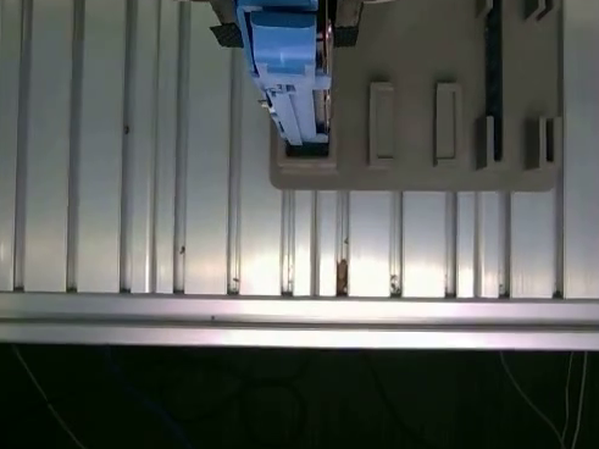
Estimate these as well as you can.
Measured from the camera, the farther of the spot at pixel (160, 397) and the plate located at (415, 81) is the spot at pixel (160, 397).
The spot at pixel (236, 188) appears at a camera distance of 36.0 centimetres.
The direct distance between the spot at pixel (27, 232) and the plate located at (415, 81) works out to 30.5 centimetres.
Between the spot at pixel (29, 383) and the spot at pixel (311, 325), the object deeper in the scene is the spot at pixel (29, 383).
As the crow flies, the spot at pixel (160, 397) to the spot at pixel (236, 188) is 98.2 centimetres.
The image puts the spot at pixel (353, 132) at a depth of 34.4 centimetres.
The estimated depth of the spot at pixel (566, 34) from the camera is 34.5 centimetres.
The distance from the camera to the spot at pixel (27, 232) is 36.5 centimetres.
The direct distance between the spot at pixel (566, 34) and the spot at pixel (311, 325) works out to 28.7 centimetres.
